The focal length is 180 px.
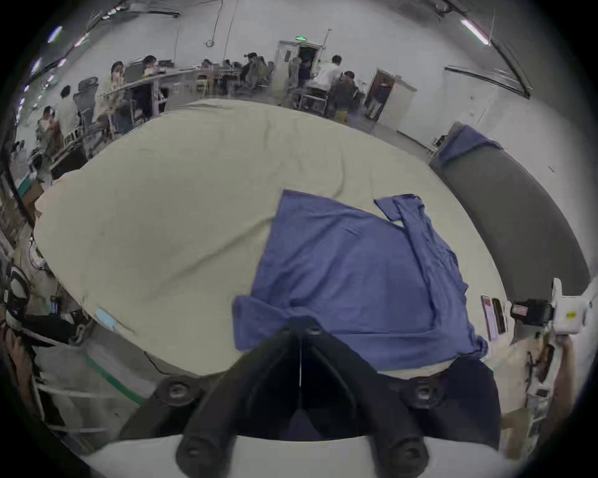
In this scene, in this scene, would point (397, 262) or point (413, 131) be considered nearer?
point (397, 262)

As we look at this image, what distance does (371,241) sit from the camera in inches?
15.19

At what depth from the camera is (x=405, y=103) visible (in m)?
4.66

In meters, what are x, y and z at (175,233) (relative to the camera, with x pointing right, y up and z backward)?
(-0.230, 0.012, -0.278)

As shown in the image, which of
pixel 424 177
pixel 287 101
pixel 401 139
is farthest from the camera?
pixel 401 139

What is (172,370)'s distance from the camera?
0.521ft

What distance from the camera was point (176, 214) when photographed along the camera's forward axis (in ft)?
0.99

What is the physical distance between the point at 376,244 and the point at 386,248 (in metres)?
0.03

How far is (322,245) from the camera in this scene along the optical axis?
1.125 ft

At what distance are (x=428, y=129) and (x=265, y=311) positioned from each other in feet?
28.35

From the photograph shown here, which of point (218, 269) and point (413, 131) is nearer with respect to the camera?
point (218, 269)

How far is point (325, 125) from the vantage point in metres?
0.94

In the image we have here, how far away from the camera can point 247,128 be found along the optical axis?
0.64 meters

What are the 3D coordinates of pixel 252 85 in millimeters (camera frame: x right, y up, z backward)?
(-1202, 3925, -3300)

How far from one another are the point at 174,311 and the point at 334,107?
4462 mm

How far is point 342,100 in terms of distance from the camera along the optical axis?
3125 millimetres

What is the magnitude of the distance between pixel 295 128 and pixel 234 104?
58.9 centimetres

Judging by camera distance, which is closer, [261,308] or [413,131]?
[261,308]

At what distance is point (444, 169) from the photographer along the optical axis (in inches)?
39.14

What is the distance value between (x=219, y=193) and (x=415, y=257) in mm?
504

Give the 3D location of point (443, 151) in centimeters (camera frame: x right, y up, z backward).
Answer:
(111.3, 68.2, -95.3)

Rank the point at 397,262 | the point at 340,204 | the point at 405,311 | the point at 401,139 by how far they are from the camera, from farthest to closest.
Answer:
1. the point at 401,139
2. the point at 340,204
3. the point at 397,262
4. the point at 405,311

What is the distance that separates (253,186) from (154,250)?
0.857 ft
